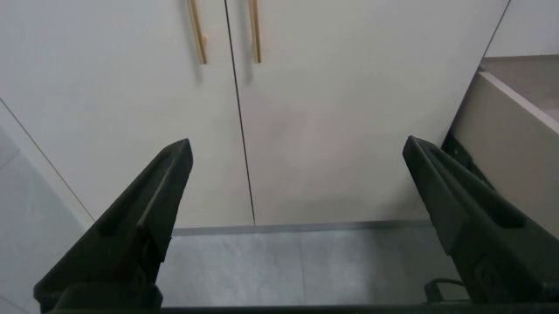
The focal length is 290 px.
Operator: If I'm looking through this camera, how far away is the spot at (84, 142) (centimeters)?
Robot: 50.8 centimeters or so.
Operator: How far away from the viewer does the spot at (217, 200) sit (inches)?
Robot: Depth: 24.5 inches.
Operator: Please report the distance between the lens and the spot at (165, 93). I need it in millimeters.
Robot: Looks like 449 millimeters.
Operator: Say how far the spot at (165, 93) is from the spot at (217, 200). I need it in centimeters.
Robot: My estimate is 26.4 centimeters.
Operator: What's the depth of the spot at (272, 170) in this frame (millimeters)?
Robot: 570 millimeters from the camera.
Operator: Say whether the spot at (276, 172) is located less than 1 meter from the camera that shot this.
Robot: yes
